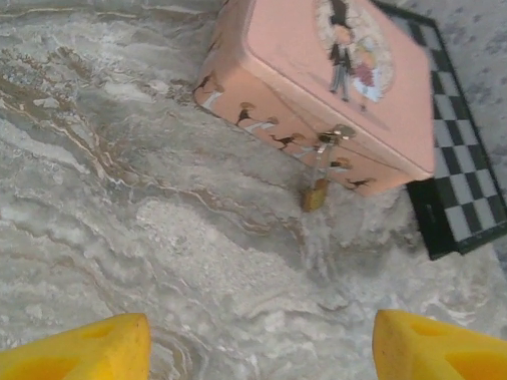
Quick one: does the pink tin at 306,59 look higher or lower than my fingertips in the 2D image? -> The pink tin at 306,59 is higher in the 2D image.
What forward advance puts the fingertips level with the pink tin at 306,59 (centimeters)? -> About 27.8 cm along the axis.
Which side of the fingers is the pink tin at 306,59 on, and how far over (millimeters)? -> 39 mm right.
